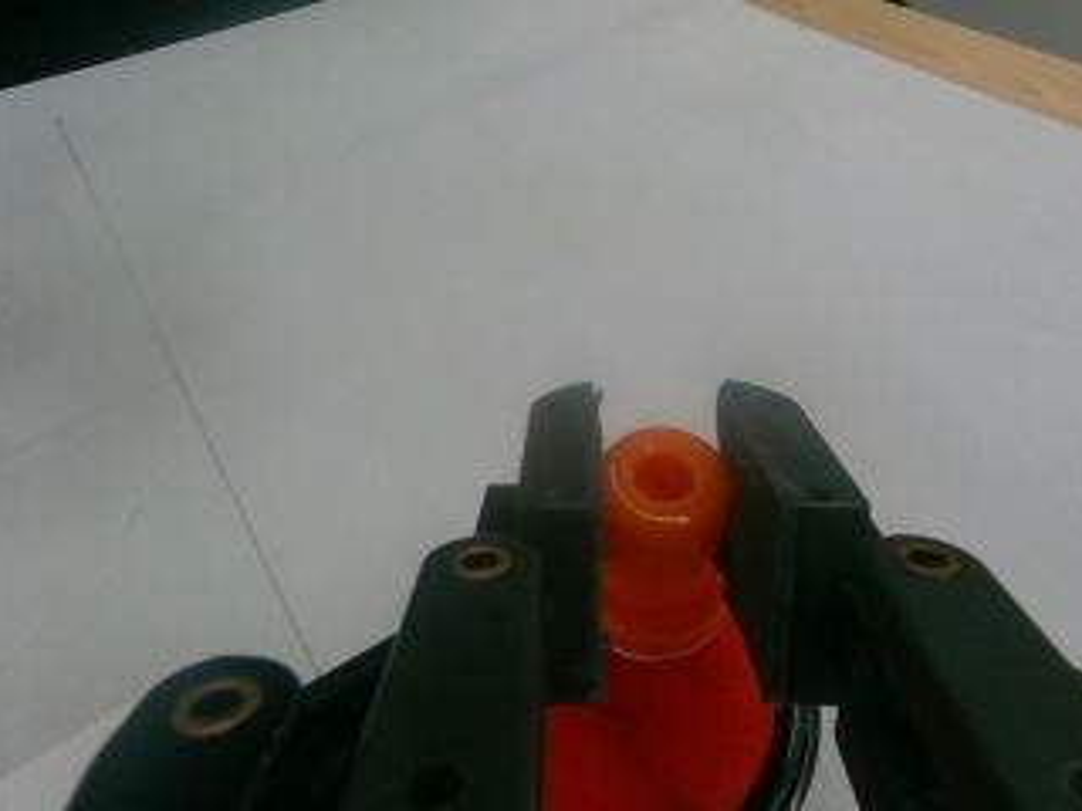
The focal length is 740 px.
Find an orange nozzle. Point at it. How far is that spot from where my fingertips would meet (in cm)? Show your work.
Where the fingertips would meet: pixel (652, 447), depth ≈ 11.2 cm
Orange nozzle: pixel (667, 481), depth ≈ 9.6 cm
Forward = object depth − fingertip depth = 9.6 − 11.2 = -1.6 cm
Right of the fingertips ≈ 0.1 cm
Down from the fingertips ≈ 0.3 cm
Distance = √(forward² + right² + down²) = √((-1.6)² + 0.1² + 0.3²) = 1.6 cm
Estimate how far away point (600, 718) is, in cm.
12.2
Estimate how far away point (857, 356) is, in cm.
19.1
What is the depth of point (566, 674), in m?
0.076
